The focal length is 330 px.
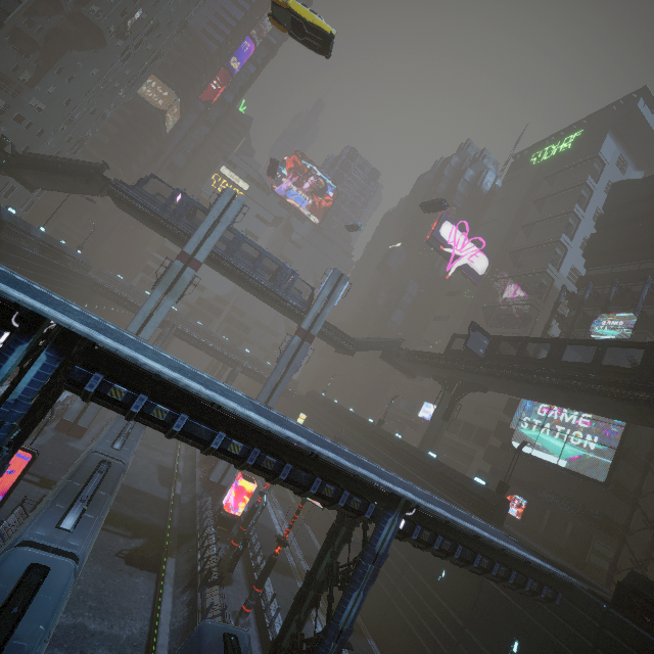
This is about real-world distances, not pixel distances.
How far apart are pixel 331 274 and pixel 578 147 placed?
57.8m

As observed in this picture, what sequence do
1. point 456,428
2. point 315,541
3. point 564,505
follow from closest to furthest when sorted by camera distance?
1. point 564,505
2. point 315,541
3. point 456,428

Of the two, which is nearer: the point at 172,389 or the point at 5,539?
the point at 172,389

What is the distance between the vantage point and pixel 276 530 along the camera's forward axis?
33062 mm

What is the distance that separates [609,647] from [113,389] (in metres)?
24.2

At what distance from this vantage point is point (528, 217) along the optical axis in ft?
200

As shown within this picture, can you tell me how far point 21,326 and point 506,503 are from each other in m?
29.6

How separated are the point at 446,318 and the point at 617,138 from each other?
42.1 m

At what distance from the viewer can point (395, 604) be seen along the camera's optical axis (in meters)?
25.0

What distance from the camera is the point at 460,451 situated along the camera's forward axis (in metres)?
45.6

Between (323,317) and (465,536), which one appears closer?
(465,536)

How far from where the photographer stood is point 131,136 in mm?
73062

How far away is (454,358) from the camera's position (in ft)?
116

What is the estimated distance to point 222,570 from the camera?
75.2 feet

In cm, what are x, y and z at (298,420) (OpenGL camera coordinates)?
(-468, -1557, -5447)

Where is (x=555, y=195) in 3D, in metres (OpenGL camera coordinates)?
(41.30, 23.74, -59.12)

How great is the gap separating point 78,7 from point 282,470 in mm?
70689

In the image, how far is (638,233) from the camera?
36938 millimetres

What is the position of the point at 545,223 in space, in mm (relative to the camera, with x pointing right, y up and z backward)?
(38322, 18218, -57438)

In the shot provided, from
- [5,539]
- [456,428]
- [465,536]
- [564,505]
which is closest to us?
[465,536]

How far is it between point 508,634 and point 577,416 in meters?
20.8

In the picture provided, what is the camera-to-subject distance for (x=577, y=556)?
26.2m

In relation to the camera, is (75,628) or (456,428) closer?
(75,628)
